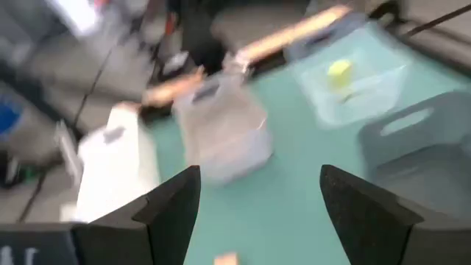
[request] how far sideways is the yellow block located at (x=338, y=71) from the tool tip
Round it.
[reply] right by 15 cm
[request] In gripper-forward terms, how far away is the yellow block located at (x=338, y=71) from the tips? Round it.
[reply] 29 cm
